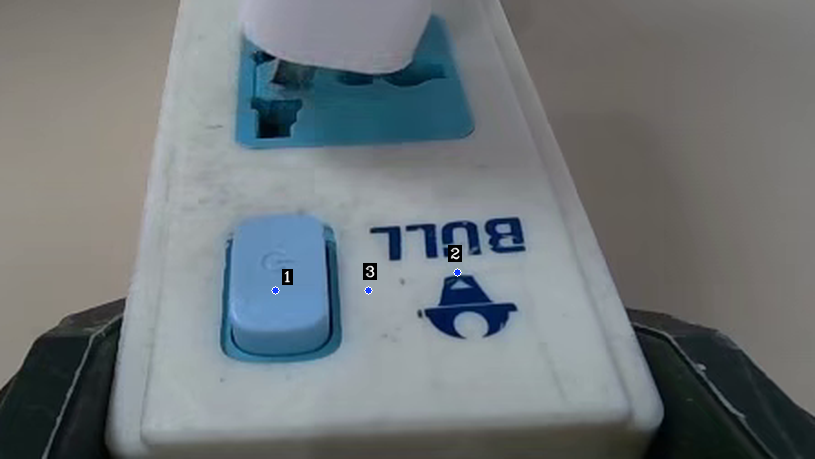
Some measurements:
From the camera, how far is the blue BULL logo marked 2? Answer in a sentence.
The camera is 7.9 centimeters from the blue BULL logo marked 2.

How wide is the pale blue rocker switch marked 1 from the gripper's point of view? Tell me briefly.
Just about 1.2 centimeters.

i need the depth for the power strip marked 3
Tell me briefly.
Around 7.8 centimeters.

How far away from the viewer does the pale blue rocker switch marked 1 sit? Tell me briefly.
Roughly 7.6 centimeters.

